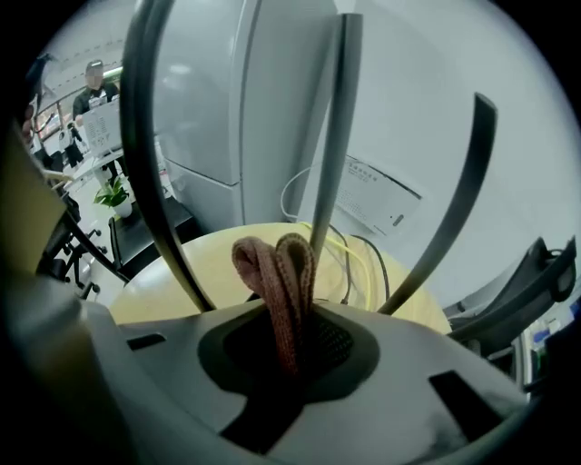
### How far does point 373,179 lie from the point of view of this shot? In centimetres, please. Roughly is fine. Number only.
39

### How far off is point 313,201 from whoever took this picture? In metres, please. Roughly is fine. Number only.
0.61

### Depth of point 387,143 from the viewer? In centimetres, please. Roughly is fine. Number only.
32

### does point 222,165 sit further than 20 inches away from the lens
no

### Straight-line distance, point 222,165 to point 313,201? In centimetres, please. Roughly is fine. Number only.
40

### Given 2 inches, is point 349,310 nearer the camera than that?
no

